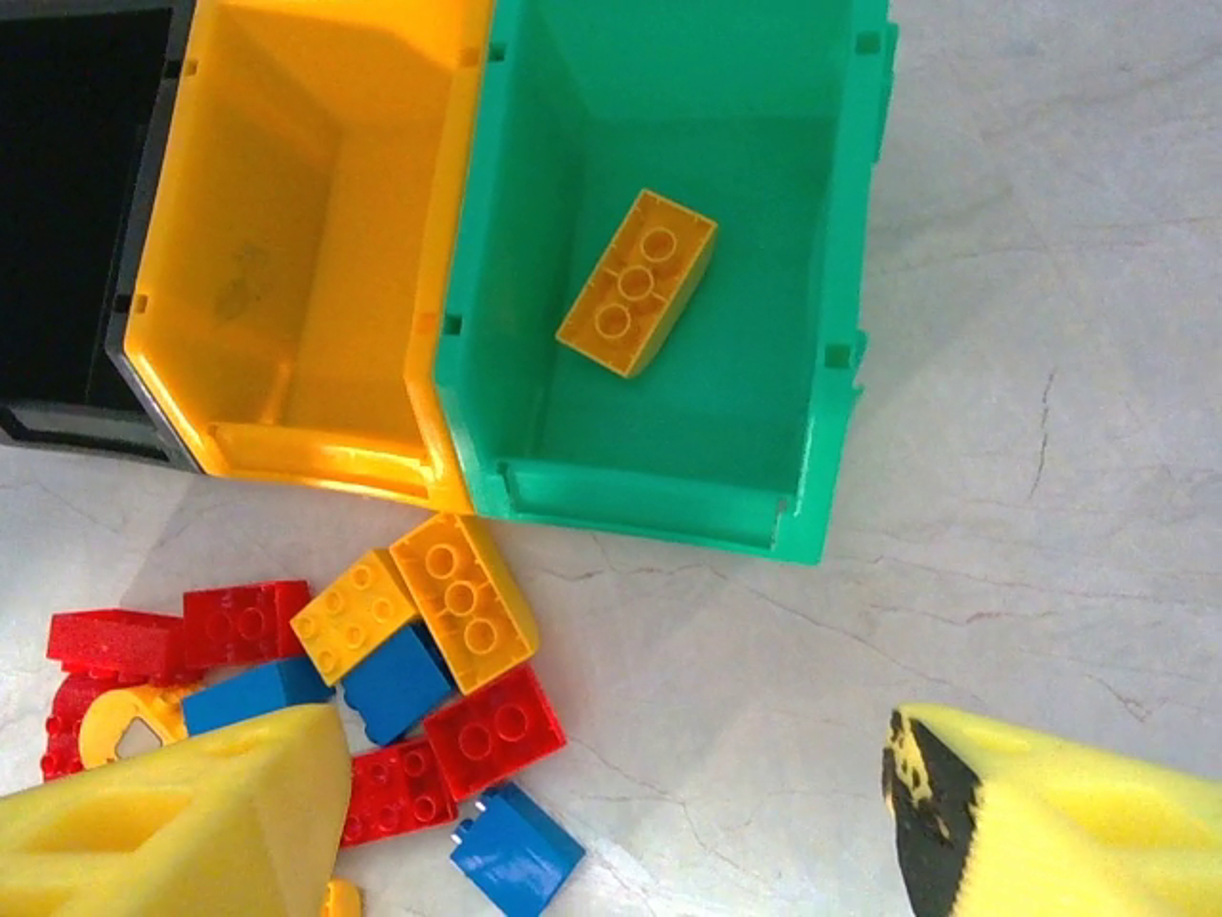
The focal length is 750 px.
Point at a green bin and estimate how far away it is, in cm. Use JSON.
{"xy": [841, 383], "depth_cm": 19.8}
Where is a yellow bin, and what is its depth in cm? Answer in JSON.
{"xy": [193, 230], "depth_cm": 27.2}
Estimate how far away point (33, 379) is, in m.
0.341
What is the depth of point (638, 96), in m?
0.286
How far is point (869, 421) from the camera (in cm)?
26.9
